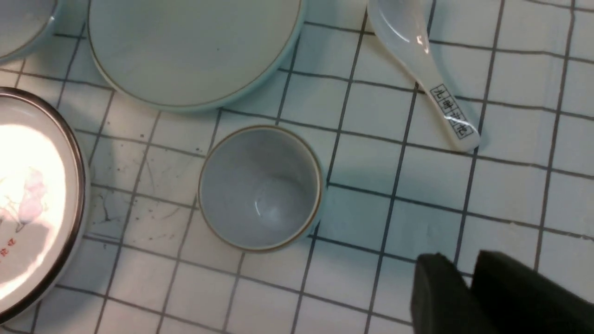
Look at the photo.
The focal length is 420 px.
What margin of depth does the spot at pixel (x=167, y=125) have over the spot at pixel (x=367, y=304) (centimeters)? Answer in a sentence. -> The additional distance from the camera to the spot at pixel (x=167, y=125), beyond the spot at pixel (x=367, y=304), is 4.8 cm.
what is distance of the cup at (x=260, y=188) to the camera
(Unit: centimeters) Tell me briefly. -> The cup at (x=260, y=188) sits 31.1 cm from the camera.
So which is further, the spot at pixel (x=270, y=189) or the spot at pixel (x=48, y=82)? Answer in a sentence. -> Between the spot at pixel (x=270, y=189) and the spot at pixel (x=48, y=82), the more distant from the lens is the spot at pixel (x=48, y=82).
